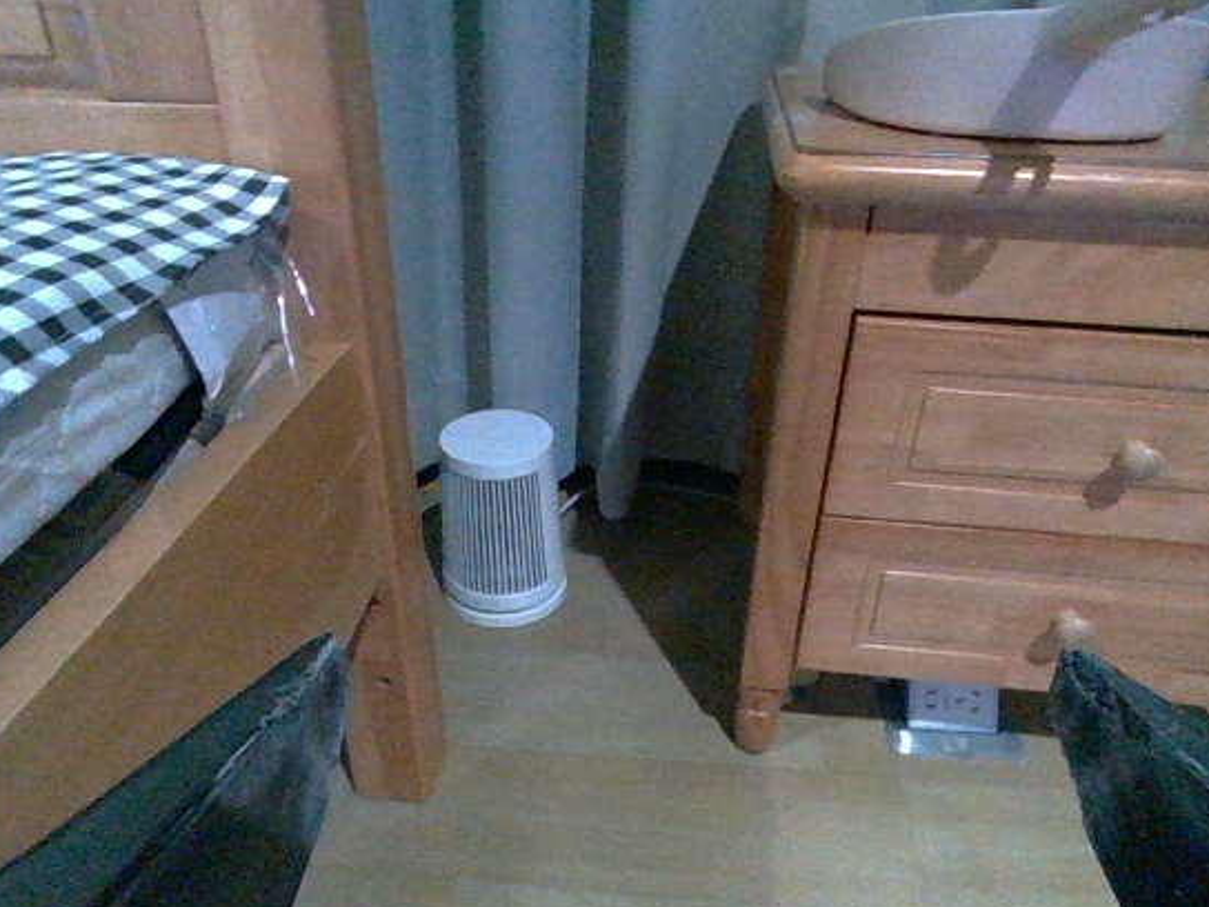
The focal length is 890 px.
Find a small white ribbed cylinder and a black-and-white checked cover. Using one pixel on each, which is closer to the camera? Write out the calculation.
Small white ribbed cylinder: at (503, 516), depth ≈ 85.7 cm
Black-and-white checked cover: at (65, 256), depth ≈ 31.1 cm
Comparison: 31.1 < 85.7
Answer: black-and-white checked cover
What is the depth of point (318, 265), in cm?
45.8
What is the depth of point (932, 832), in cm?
69.8
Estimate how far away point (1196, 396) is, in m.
0.536
